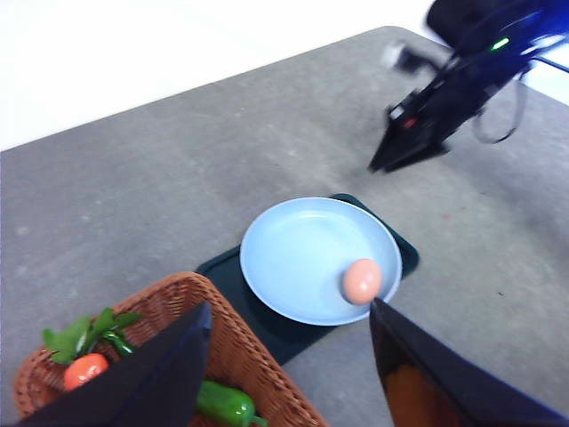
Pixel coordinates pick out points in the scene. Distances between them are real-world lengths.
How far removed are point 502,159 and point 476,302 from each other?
1.066ft

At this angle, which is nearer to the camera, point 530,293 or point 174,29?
point 530,293

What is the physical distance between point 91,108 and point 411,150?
580 millimetres

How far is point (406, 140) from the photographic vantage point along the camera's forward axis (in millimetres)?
493

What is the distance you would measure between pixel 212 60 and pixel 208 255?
1.587 ft

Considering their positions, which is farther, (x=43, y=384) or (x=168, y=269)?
(x=168, y=269)

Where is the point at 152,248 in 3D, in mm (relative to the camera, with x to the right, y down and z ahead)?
(-195, 49, 551)

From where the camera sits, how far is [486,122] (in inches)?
31.68

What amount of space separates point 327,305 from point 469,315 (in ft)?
0.582

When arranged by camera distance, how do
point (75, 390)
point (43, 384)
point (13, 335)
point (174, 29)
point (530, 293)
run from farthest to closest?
point (174, 29) > point (530, 293) > point (13, 335) > point (43, 384) > point (75, 390)

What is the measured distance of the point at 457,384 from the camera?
0.078m

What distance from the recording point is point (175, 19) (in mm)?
743

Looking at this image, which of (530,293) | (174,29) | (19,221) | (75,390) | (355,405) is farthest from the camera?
(174,29)

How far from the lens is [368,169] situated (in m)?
0.689

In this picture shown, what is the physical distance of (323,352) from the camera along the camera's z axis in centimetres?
45.7

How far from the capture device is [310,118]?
2.581 feet

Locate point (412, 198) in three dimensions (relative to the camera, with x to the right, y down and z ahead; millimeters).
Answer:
(185, -23, 643)

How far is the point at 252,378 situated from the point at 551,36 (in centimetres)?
44.4

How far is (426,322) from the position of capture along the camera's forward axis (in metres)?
0.493

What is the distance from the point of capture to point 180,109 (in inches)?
30.97

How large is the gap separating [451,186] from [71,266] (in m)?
0.576

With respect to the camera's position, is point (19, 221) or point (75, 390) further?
point (19, 221)

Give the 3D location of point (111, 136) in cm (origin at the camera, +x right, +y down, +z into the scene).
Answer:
(-32.7, -13.6, 72.0)
